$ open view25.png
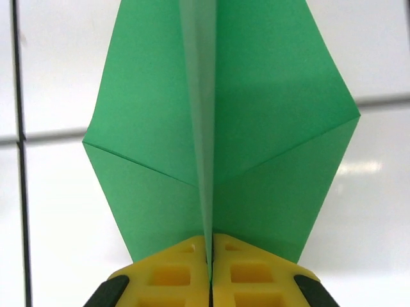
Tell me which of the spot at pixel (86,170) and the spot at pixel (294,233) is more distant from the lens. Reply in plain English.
Comparing the spot at pixel (294,233) and the spot at pixel (86,170), the more distant object is the spot at pixel (86,170).
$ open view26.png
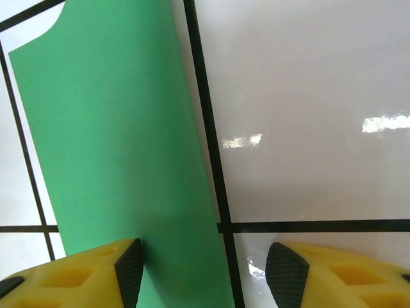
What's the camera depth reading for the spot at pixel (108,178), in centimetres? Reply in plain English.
The distance between the lens and the spot at pixel (108,178) is 10.3 centimeters.
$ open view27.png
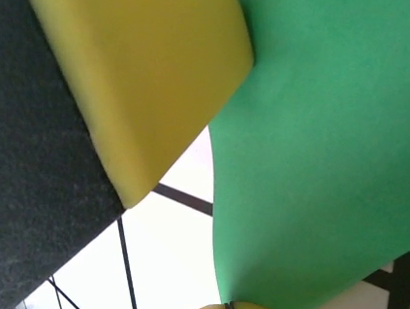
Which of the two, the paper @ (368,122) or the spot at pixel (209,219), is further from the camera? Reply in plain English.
Between the paper @ (368,122) and the spot at pixel (209,219), the more distant from the lens is the spot at pixel (209,219).
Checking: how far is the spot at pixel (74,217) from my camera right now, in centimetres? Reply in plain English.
The spot at pixel (74,217) appears at a camera distance of 5.4 centimeters.
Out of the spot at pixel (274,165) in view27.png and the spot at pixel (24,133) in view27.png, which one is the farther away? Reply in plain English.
For the spot at pixel (274,165) in view27.png versus the spot at pixel (24,133) in view27.png, the deeper object is the spot at pixel (274,165) in view27.png.
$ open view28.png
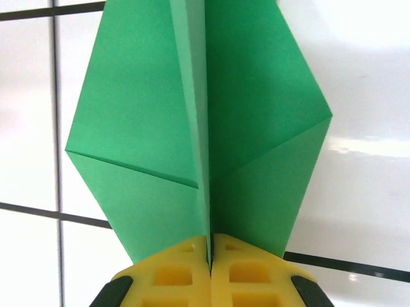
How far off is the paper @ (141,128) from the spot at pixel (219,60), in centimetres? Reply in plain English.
As the crow flies, the spot at pixel (219,60) to the paper @ (141,128) is 3.8 centimeters.
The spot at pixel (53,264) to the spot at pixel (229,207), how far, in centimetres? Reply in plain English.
The real-world distance between the spot at pixel (53,264) and the spot at pixel (229,207) is approximately 11.0 centimeters.
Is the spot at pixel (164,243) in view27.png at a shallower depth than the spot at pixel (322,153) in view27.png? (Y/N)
N
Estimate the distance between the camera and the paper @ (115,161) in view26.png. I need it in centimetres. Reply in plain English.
The paper @ (115,161) in view26.png sits 10.1 centimeters from the camera.
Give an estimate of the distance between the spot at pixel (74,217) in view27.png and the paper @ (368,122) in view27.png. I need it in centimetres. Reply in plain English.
The real-world distance between the spot at pixel (74,217) in view27.png and the paper @ (368,122) in view27.png is approximately 4.7 centimeters.
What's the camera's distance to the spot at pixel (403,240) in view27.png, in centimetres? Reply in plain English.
Seen from the camera, the spot at pixel (403,240) in view27.png lies at a depth of 6.1 centimeters.
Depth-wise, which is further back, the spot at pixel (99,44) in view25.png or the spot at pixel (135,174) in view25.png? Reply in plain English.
From the camera's viewpoint, the farther of the spot at pixel (99,44) in view25.png and the spot at pixel (135,174) in view25.png is the spot at pixel (99,44) in view25.png.
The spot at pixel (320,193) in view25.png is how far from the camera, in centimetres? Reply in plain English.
From the lens, the spot at pixel (320,193) in view25.png is about 9.7 centimeters away.
